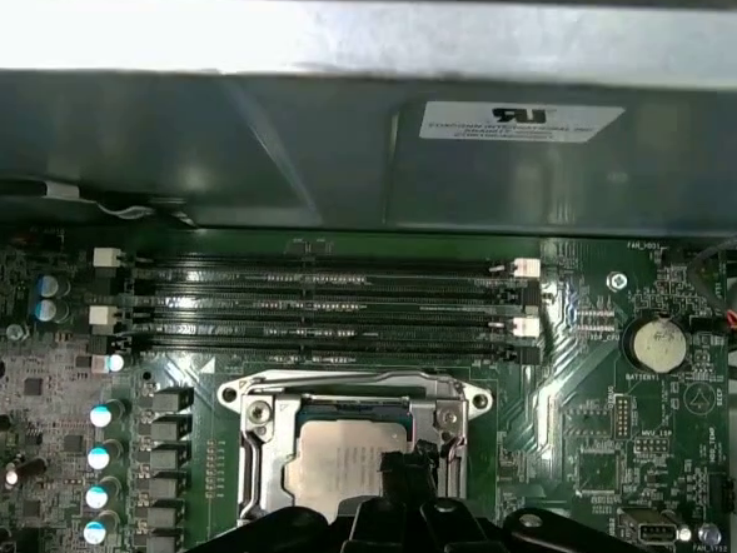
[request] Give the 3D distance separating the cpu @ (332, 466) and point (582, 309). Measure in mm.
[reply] 111
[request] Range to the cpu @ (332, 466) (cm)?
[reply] 18
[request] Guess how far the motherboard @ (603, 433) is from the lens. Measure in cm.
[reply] 19
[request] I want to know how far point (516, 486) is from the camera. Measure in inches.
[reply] 7
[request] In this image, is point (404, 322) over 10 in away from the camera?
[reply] No
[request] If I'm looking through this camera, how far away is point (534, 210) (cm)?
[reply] 15
